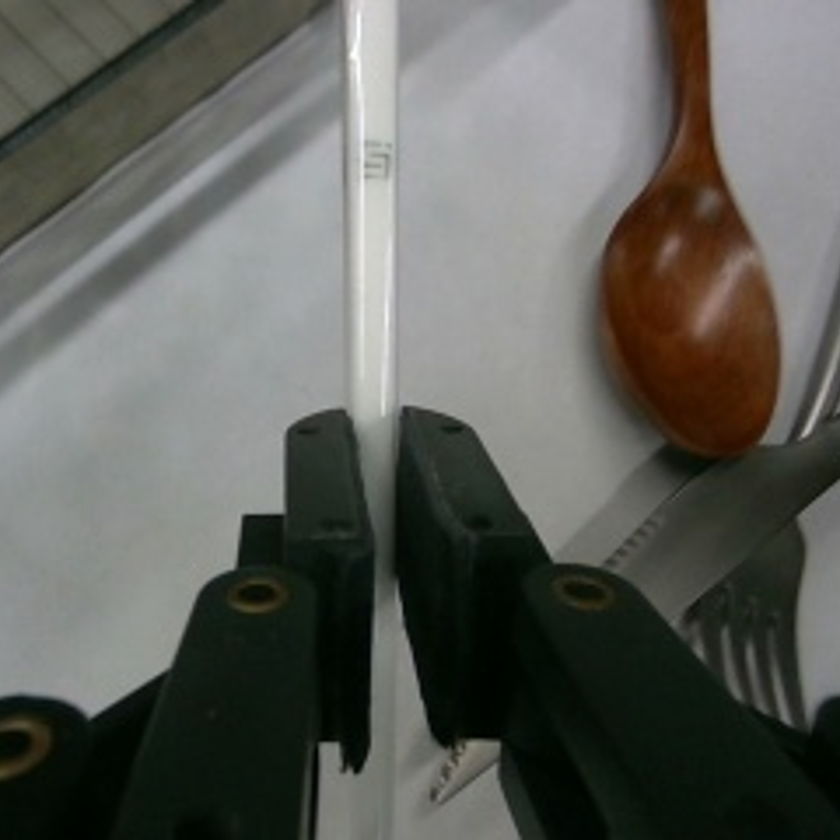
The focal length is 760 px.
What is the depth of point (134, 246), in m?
0.16
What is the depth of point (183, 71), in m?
0.15
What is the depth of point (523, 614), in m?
0.07
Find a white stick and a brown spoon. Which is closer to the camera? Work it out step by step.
White stick: at (369, 225), depth ≈ 9.6 cm
Brown spoon: at (691, 327), depth ≈ 15.8 cm
Comparison: 9.6 < 15.8
Closer to the camera: white stick
